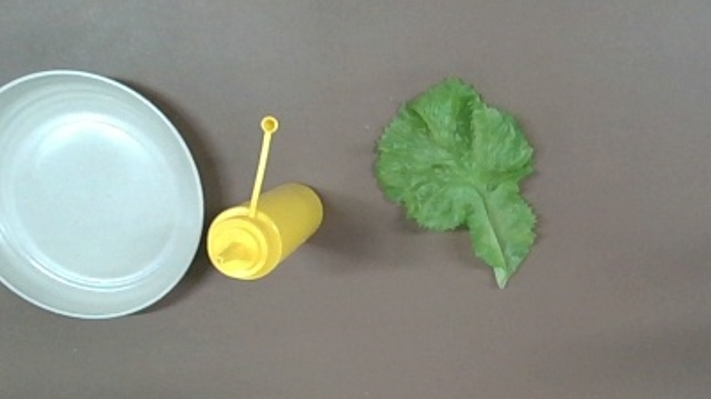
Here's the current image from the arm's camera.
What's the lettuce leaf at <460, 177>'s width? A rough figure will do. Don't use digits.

Fourteen centimetres.

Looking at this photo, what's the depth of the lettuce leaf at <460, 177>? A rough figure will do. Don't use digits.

Fifty-five centimetres.

